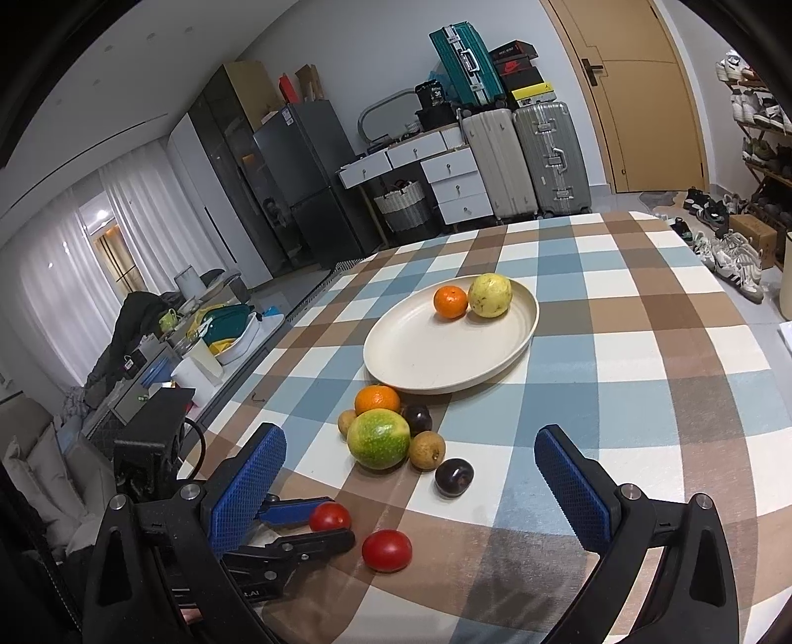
Prompt: Imagine the robot picked up the cream plate at pixel (416, 351) and placed it at the red tomato at pixel (386, 549). Would it have moved the object closer to the camera or farther from the camera?
Response: Closer

Prompt: In this gripper camera view, is the small tan round fruit at pixel (427, 448) narrow enough to fit between fingers that open to 53 mm? Yes or no?
Response: Yes

Prompt: Would carrying the small tan round fruit at pixel (427, 448) to the cream plate at pixel (416, 351) move it farther from the camera or closer to the camera?
Response: Farther

Prompt: Which way does the red tomato at pixel (386, 549) have to go in the picture to reach the cream plate at pixel (416, 351)? Up or down?
Response: Up

Prompt: To place the red tomato at pixel (386, 549) at the small tan round fruit at pixel (427, 448), would a person move it down or up in the picture?
Response: Up

